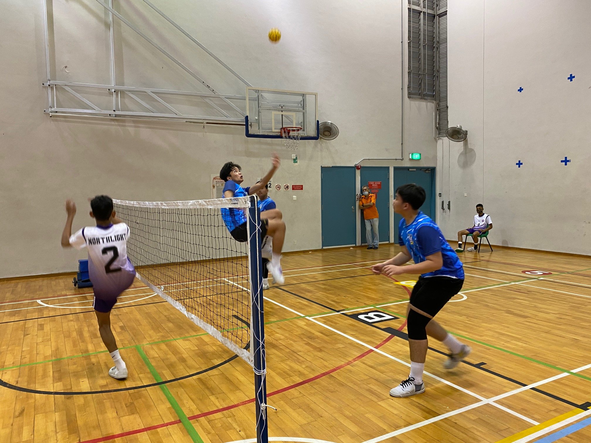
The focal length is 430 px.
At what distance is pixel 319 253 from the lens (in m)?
12.6

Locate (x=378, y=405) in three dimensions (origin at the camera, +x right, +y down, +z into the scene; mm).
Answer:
(681, 1507, 3494)

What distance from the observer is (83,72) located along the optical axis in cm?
988

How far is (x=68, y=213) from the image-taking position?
370cm

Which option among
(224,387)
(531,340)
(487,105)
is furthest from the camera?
(487,105)

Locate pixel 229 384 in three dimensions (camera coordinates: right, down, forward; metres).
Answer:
(-0.61, 1.52, 3.95)

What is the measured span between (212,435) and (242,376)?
1076 millimetres

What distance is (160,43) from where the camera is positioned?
10.6 m

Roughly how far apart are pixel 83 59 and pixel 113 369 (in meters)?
8.32

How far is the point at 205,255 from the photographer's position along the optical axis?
33.8 ft

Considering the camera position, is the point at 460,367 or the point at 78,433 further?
the point at 460,367

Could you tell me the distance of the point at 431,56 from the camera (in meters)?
14.9

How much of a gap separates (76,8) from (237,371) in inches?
374

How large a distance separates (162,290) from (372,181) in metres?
8.44

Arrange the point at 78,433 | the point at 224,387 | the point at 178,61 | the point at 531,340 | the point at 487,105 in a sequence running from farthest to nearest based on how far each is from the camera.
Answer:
the point at 487,105, the point at 178,61, the point at 531,340, the point at 224,387, the point at 78,433

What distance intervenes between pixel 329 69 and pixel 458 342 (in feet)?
34.4

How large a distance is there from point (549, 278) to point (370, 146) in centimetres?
676

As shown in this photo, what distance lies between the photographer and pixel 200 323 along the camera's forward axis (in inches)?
169

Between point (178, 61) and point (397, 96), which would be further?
point (397, 96)

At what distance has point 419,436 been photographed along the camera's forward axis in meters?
3.01

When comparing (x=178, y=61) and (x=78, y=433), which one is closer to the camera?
(x=78, y=433)

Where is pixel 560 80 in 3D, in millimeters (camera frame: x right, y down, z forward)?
(7033, -3752, 11336)

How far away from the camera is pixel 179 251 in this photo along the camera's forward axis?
10.8 meters
